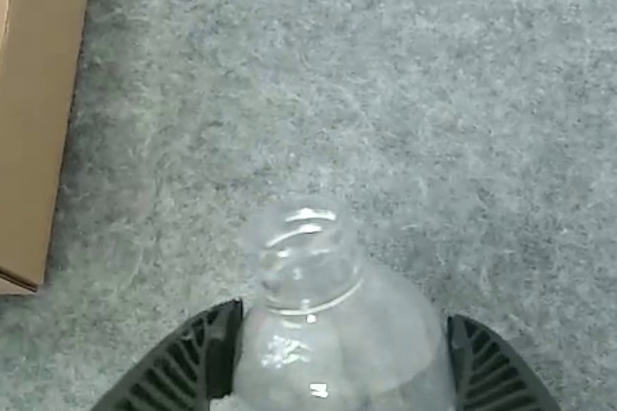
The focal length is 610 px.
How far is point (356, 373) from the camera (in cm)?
11.8
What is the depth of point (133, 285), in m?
0.224
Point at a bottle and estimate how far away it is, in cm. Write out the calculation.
Position in the image: (343, 385)
Endpoints: (236, 374), (449, 374)
Size in pixels = 449 - 236 = 213 px
Real size ~ 4.3 cm
Depth = focal length * real size / size in pixels = 610 * 4.3 / 213 = 12.3 cm
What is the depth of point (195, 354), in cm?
11.7
